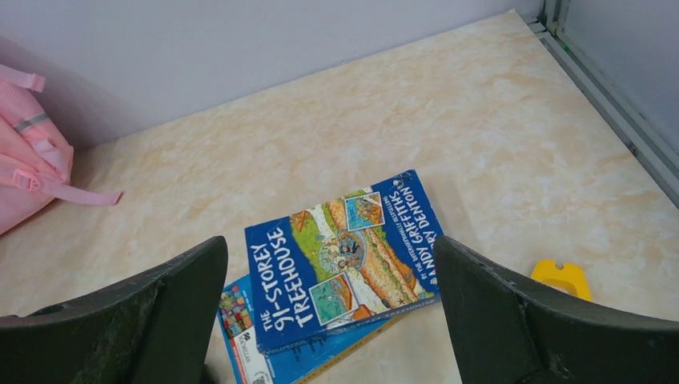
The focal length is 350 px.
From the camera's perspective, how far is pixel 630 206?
0.330m

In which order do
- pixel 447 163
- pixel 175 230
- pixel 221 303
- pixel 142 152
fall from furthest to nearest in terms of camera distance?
pixel 142 152
pixel 175 230
pixel 447 163
pixel 221 303

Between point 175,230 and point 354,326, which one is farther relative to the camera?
point 175,230

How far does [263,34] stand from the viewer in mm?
573

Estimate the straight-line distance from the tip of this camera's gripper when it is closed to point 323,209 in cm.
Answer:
22.6

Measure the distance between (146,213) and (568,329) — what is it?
1.969 feet

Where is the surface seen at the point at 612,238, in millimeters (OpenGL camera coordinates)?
(254, -41, -319)

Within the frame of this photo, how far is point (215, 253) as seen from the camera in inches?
5.12

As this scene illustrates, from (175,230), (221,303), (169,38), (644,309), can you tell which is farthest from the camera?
(169,38)

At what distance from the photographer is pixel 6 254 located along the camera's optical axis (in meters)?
0.602

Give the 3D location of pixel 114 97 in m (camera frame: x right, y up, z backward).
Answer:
(-0.425, 0.184, -0.647)

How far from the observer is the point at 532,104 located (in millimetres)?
438

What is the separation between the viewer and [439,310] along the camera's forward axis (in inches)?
12.96

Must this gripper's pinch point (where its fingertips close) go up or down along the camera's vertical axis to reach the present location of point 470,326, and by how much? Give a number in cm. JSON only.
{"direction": "down", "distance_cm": 2.1}

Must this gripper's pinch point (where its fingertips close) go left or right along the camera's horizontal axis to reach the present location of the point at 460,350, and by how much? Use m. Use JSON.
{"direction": "right", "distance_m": 0.045}

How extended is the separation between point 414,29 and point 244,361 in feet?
1.815

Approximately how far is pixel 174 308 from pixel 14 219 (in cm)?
73.7

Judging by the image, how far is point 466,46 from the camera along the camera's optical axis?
0.544 metres

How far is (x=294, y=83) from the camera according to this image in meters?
0.633

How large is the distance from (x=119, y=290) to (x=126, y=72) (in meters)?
0.663

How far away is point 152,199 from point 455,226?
0.473 meters

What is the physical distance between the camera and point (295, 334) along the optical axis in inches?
12.29

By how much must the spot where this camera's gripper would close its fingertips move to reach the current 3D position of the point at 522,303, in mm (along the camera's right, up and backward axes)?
(46, -5, 70)

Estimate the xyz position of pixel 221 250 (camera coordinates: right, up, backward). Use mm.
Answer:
(-47, -22, -137)

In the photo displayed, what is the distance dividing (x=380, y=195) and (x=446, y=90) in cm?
23.3

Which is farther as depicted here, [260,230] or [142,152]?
[142,152]

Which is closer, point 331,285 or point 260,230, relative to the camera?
point 331,285
